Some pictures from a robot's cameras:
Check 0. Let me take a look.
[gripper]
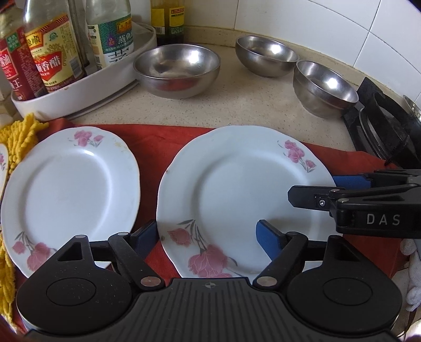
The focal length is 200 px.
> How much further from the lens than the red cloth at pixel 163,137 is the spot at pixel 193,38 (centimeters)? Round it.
15 cm.
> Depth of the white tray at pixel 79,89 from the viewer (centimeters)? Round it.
19 cm.
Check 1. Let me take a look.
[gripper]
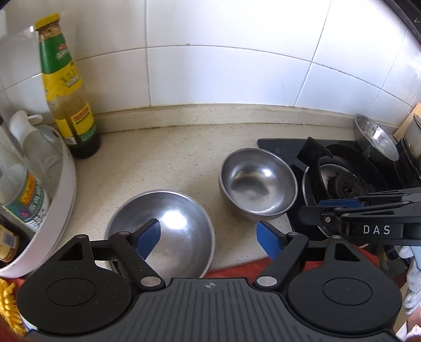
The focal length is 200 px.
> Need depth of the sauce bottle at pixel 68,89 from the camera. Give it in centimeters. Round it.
21 cm.
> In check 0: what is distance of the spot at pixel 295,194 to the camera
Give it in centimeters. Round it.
15 cm.
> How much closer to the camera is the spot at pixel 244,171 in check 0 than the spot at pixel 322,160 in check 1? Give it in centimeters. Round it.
16 cm.
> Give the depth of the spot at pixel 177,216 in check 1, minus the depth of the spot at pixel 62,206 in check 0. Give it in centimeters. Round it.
9 cm.
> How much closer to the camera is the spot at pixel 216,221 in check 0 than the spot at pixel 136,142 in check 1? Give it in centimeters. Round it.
20 cm.
